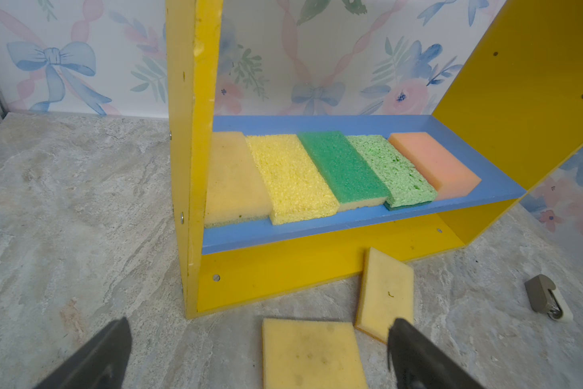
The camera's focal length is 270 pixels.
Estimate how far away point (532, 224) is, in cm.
59.6
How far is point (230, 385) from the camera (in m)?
0.291
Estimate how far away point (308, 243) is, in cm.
42.4
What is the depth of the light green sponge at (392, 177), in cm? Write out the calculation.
True size ~ 11.4 cm
Opposite edges: (356, 136), (416, 204)
Size in pixels = sqrt((416 - 356)**2 + (204 - 136)**2) = 91 px
Distance = focal length * true size / size in pixels = 270 * 11.4 / 91 = 33.8 cm
